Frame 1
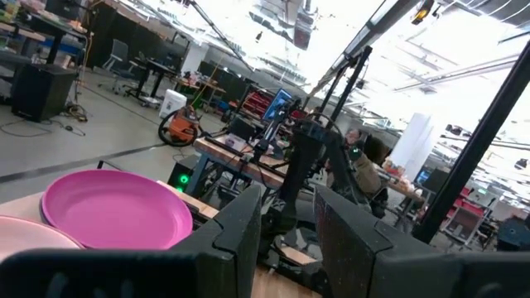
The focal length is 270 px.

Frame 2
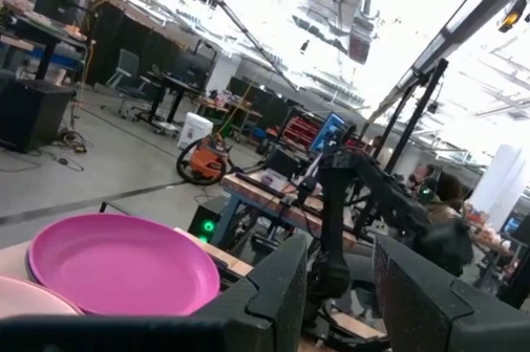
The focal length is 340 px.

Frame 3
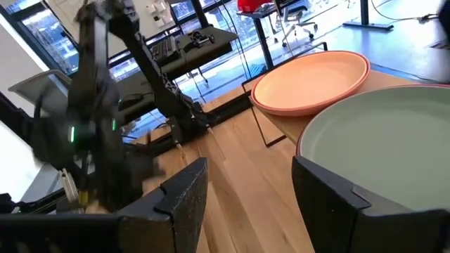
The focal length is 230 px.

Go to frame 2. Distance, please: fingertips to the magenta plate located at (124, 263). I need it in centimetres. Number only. 38.2
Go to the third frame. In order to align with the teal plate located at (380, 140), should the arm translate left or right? right
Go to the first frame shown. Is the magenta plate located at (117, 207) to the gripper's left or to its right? left
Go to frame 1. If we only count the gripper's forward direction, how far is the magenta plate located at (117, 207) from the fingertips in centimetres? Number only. 25.2
